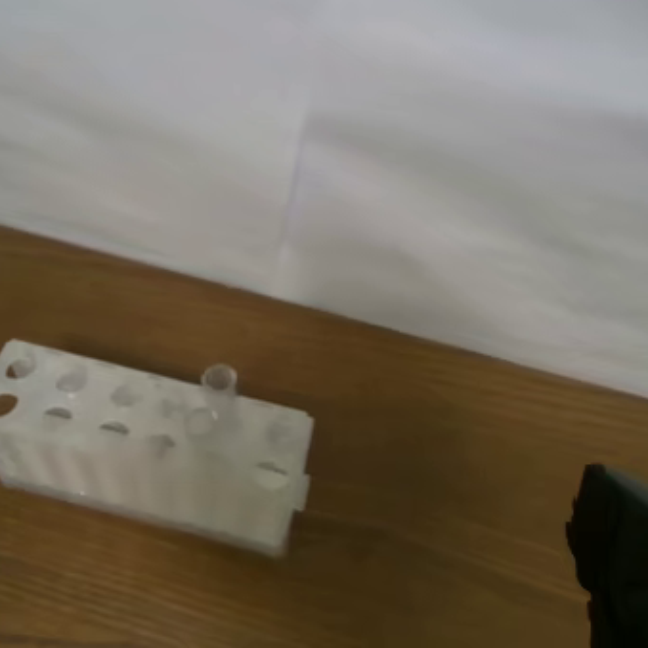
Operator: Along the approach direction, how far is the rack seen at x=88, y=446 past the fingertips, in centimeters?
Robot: Roughly 17.9 cm ahead of the tips.
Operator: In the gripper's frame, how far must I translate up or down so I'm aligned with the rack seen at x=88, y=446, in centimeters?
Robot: Go 14.4 cm down.
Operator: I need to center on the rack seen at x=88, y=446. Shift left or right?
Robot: From what I can see, left.
